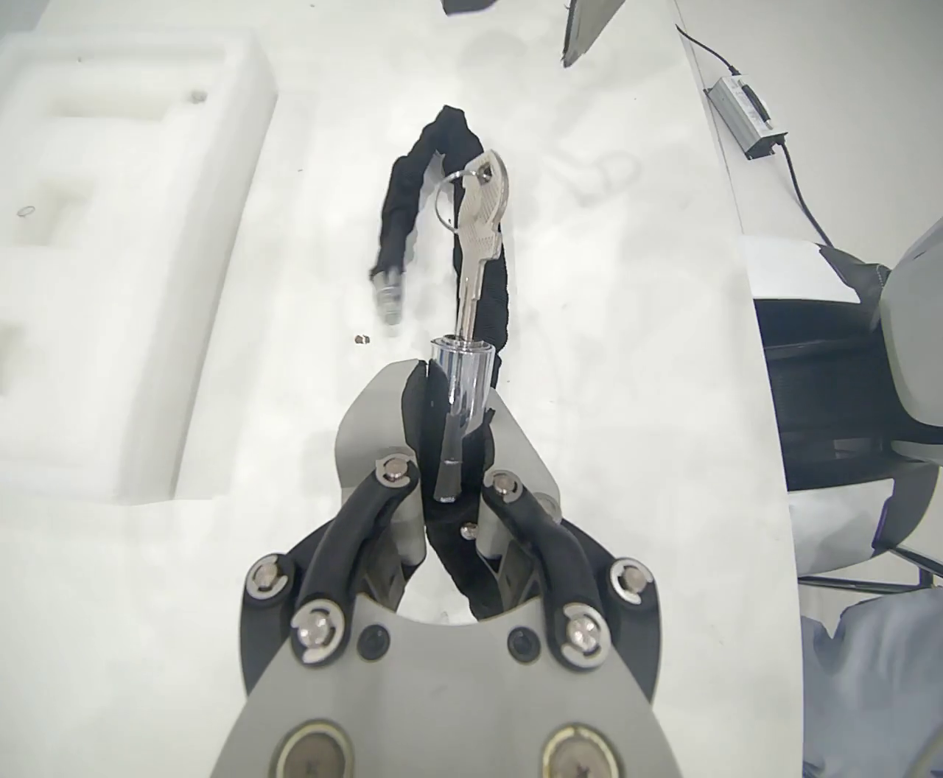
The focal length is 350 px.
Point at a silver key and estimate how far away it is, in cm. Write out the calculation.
Location: (482, 206)
Edge pixels: (460, 242), (501, 247)
Size in pixels = sqrt((501 - 460)^2 + (247 - 242)^2) = 41 px
True size: about 1.3 cm
Distance = focal length * true size / size in pixels = 350 * 1.3 / 41 = 11.1 cm
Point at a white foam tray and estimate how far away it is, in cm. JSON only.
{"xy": [132, 141], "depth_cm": 20.2}
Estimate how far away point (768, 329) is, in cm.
59.8
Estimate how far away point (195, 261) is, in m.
0.194
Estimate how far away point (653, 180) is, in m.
0.268
